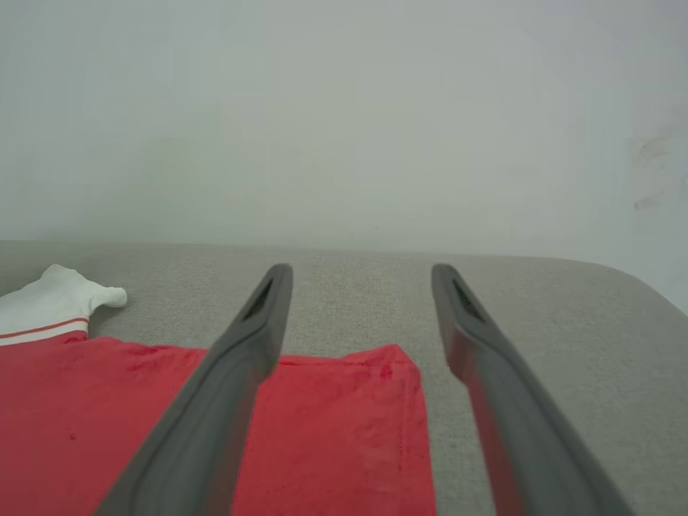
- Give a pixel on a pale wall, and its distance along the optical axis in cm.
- (400, 129), 52.6 centimeters
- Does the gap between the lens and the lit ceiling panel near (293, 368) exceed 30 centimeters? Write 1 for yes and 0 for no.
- No lit ceiling panel visible.
